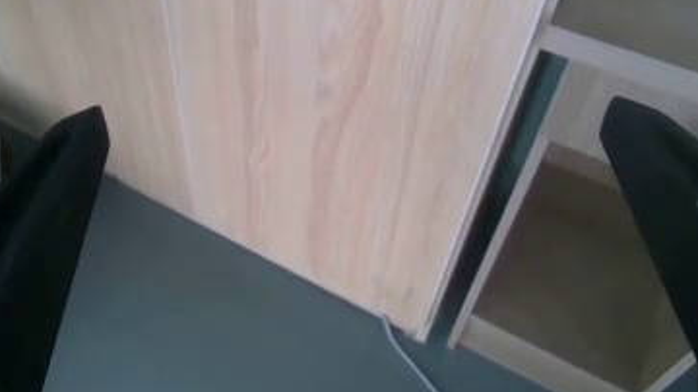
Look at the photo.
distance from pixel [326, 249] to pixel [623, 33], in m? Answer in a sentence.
The direct distance between pixel [326, 249] and pixel [623, 33] works out to 0.532 metres.

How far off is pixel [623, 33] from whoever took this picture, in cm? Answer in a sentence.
Pixel [623, 33] is at a depth of 59.2 centimetres.

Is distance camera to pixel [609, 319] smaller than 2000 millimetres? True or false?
True.

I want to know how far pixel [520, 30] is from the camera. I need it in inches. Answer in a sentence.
Pixel [520, 30] lies at roughly 23.1 inches from the camera.

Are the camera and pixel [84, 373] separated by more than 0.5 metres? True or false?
True.

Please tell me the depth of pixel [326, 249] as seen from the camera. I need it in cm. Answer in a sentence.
From the viewpoint of this photo, pixel [326, 249] is 98.2 centimetres away.

